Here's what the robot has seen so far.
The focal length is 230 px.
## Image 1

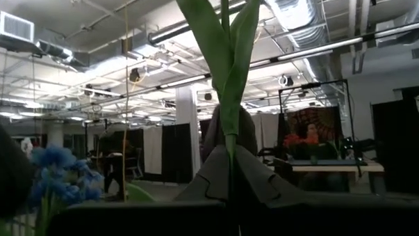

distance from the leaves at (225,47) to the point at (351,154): 3.14 m
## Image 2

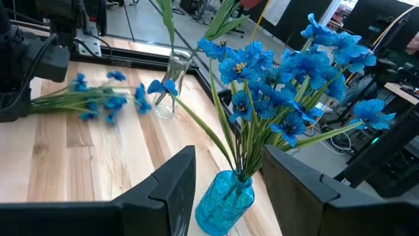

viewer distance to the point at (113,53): 0.65 m
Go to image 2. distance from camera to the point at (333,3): 5.18 m
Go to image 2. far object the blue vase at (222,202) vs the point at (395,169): The point at (395,169)
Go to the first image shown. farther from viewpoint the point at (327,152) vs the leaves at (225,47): The point at (327,152)
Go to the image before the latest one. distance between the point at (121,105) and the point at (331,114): 4.76 m
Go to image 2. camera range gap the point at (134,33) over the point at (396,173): 0.92 m
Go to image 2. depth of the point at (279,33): 6.17 m
